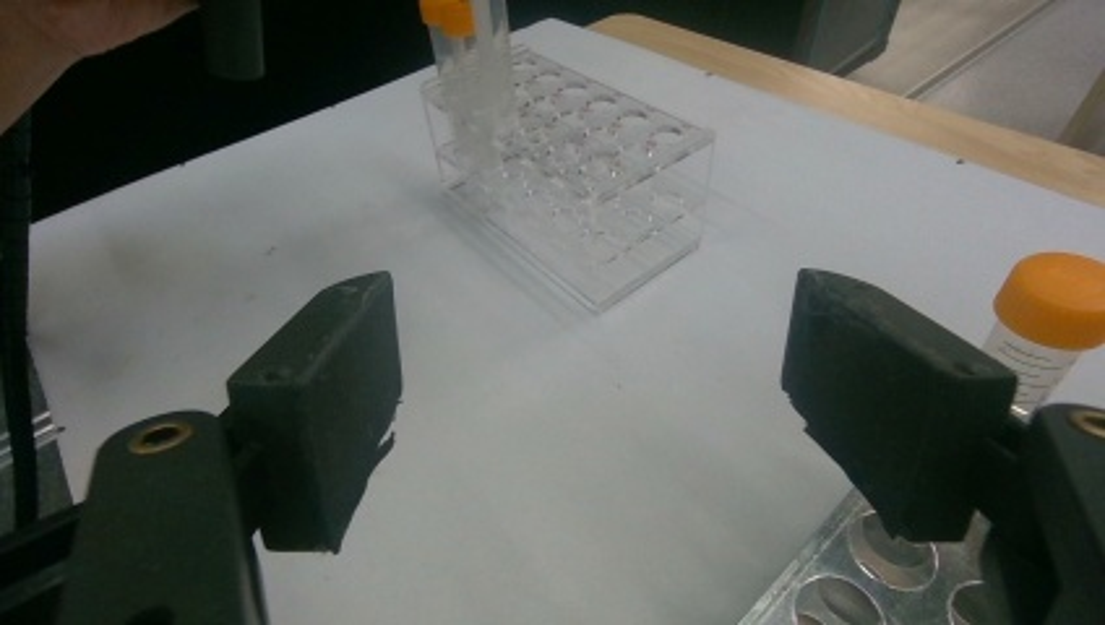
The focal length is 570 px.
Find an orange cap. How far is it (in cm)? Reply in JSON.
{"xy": [1048, 303], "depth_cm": 11.8}
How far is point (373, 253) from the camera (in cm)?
34.3
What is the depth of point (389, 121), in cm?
45.5
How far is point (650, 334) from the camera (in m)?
0.284
